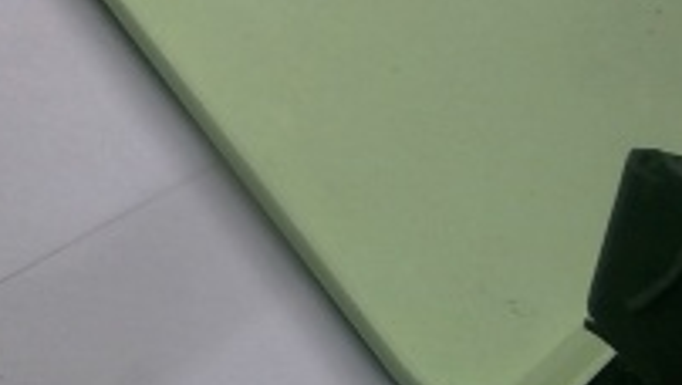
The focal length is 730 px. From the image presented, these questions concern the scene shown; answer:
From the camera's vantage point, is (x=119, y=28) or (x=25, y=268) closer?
(x=25, y=268)

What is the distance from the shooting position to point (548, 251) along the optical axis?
9.65 inches

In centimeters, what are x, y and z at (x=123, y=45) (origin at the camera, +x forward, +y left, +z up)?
(21.9, 6.7, 4.5)

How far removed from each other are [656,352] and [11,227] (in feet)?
0.480

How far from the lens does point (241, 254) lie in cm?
20.1

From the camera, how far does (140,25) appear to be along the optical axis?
0.700 ft

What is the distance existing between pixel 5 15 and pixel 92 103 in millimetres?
39

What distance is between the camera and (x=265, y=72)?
23.2 cm

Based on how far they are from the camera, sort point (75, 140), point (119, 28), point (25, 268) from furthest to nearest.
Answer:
point (119, 28)
point (75, 140)
point (25, 268)

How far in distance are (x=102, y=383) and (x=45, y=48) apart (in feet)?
0.334

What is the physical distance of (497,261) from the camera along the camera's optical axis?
234mm

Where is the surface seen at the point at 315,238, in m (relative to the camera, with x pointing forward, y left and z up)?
(0.204, 0.008, -0.013)

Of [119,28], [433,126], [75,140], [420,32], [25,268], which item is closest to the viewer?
[25,268]

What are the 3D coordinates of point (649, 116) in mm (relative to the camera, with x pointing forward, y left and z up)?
(300, -111, 27)

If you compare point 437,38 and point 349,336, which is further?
point 437,38

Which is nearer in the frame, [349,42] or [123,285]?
[123,285]

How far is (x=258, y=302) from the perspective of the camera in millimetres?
196

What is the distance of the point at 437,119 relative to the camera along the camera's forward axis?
254 millimetres

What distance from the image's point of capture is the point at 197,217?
0.200m

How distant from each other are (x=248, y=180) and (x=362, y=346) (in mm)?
56

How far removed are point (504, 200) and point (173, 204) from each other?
0.355ft

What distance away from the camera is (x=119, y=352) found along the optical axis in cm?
17.1
